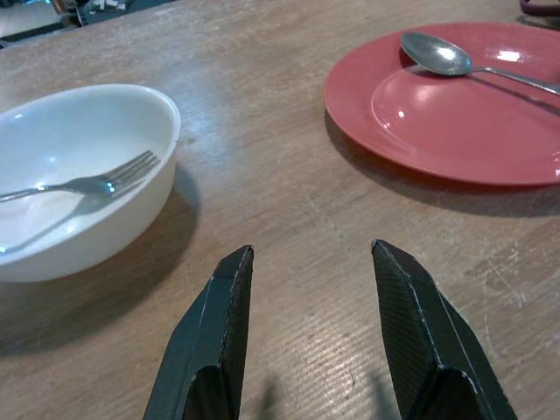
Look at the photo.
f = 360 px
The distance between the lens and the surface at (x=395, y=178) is 214 mm.
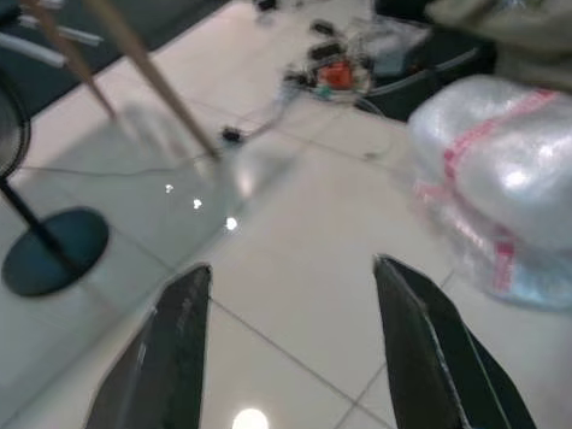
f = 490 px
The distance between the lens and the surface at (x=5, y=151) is 1090 mm.
